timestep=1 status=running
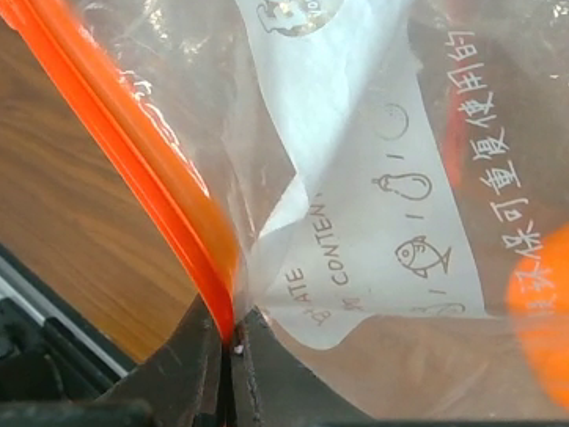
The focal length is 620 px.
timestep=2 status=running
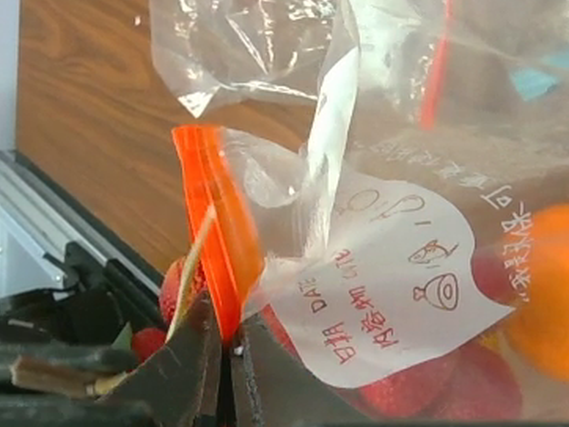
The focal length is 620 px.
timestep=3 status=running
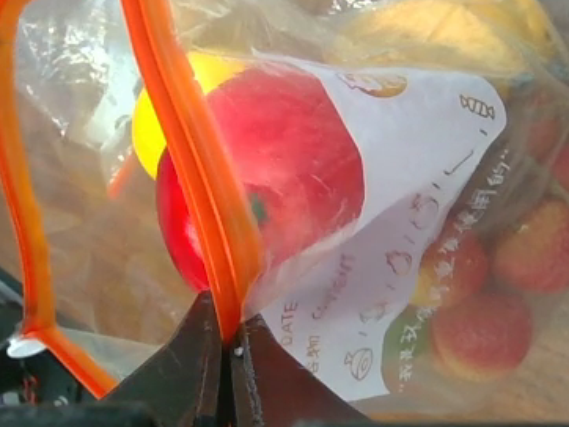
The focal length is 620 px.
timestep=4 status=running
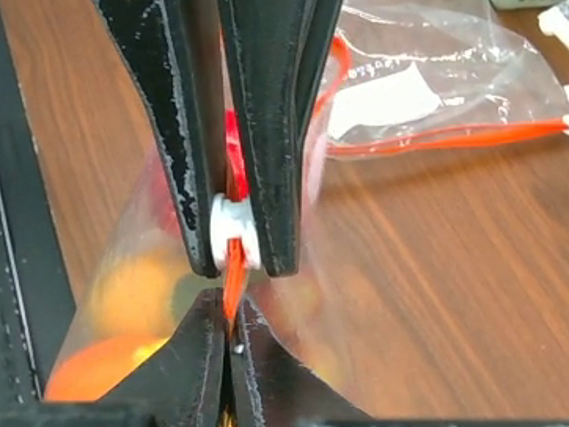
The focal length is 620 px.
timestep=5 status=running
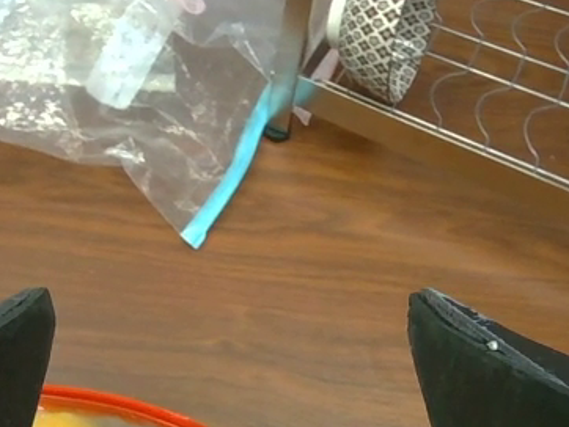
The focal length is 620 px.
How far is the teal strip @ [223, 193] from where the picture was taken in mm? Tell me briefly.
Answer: Estimated at 480 millimeters.
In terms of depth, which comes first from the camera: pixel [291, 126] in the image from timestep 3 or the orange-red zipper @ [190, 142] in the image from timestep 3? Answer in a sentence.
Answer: Pretty sure it's the orange-red zipper @ [190, 142] in the image from timestep 3.
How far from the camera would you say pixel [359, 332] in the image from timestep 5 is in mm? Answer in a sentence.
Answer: It's about 438 millimeters away.
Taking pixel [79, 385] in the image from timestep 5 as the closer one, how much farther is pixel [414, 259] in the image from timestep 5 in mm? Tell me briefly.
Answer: 69 millimeters, approximately.
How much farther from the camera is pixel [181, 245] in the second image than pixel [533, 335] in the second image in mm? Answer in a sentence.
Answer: It's 299 millimeters deeper.
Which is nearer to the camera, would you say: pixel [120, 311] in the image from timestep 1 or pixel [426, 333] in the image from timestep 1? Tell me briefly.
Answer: Looks like pixel [426, 333] in the image from timestep 1.
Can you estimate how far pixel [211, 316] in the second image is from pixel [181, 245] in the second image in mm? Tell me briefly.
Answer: About 443 millimeters, straight-line.
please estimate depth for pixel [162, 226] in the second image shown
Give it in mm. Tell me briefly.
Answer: Estimated at 570 millimeters.
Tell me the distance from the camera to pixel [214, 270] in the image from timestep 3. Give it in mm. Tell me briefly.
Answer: Around 113 millimeters.
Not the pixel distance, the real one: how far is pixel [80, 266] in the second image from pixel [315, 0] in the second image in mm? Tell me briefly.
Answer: Approximately 419 millimeters.
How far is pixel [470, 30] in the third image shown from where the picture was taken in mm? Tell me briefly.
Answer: Around 240 millimeters.
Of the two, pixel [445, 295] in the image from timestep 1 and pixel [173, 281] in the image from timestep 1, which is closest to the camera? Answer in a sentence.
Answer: The nearer one is pixel [445, 295] in the image from timestep 1.
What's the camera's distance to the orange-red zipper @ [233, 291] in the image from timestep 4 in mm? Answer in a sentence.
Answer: I'd estimate 123 millimeters.
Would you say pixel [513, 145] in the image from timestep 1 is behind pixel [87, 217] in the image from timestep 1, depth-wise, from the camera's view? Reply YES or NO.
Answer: NO
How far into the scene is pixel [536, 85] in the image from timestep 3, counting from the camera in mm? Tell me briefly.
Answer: Around 243 millimeters.
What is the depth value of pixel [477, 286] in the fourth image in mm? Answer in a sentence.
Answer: The camera is 451 millimeters from pixel [477, 286] in the fourth image.
